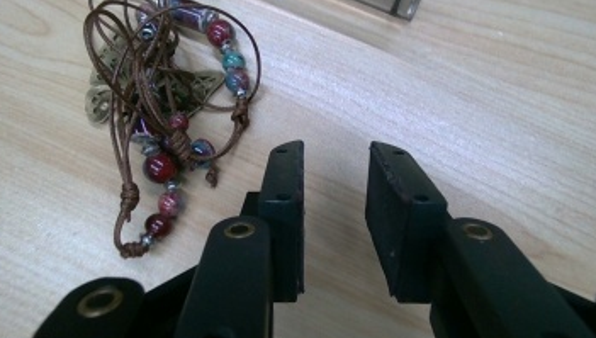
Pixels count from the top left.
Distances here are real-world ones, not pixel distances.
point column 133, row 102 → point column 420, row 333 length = 11 cm
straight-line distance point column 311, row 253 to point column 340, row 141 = 4 cm
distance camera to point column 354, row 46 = 13 cm
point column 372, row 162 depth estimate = 9 cm
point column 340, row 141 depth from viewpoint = 13 cm
